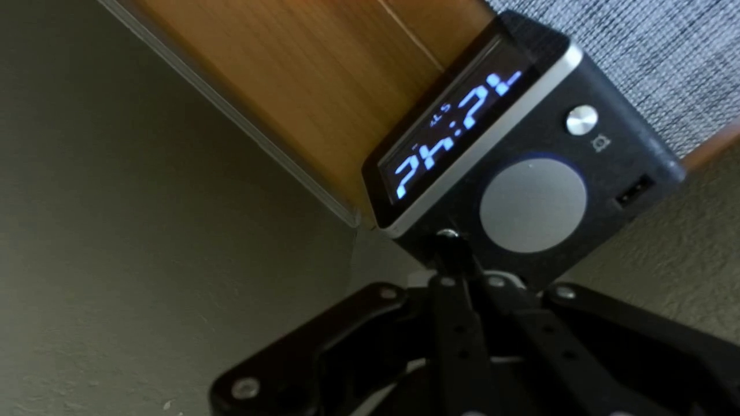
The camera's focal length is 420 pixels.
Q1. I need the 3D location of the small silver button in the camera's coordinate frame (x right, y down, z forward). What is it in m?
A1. (0.073, -0.031, 0.147)

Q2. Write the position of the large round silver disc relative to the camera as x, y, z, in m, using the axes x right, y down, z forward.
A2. (0.061, -0.002, 0.160)

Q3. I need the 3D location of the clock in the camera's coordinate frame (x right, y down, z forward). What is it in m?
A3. (0.066, -0.020, 0.154)

